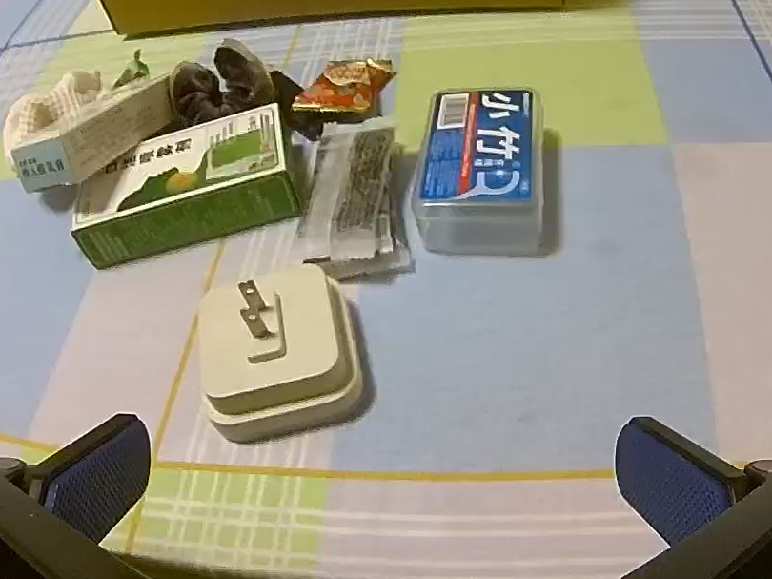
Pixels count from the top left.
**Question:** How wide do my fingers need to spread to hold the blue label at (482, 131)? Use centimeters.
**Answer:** 5 cm.

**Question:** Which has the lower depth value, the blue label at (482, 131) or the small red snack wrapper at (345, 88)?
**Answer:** The blue label.

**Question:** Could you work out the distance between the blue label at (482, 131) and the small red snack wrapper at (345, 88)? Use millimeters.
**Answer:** 96 mm.

